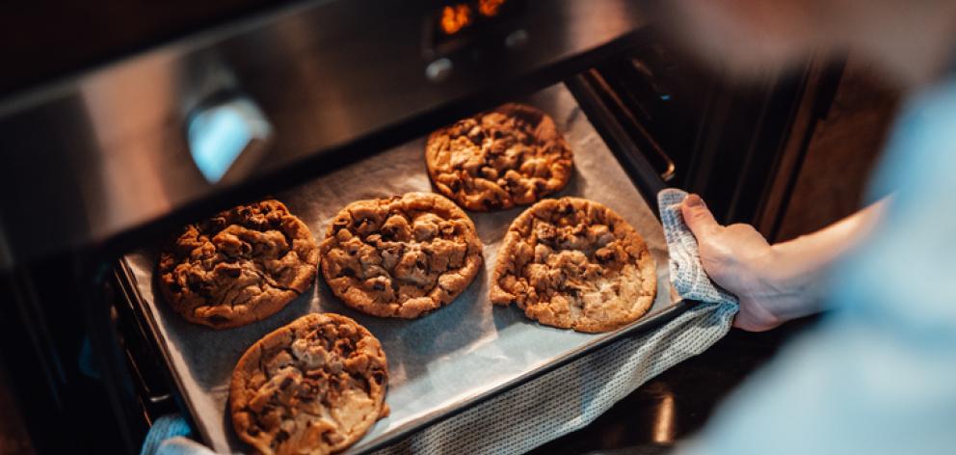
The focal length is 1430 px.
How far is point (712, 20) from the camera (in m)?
0.79
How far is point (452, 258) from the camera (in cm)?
96.5
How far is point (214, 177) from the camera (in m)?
0.70
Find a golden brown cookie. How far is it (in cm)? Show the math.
Location: (575, 267)
Edge pixels: (498, 252), (656, 284)
Size in the image = sqrt((656 - 498)^2 + (284 - 252)^2) = 161 px
Real size ≈ 11.0 cm
Distance from the camera = focal length * real size / size in the image = 1430 * 11.0 / 161 = 97.7 cm
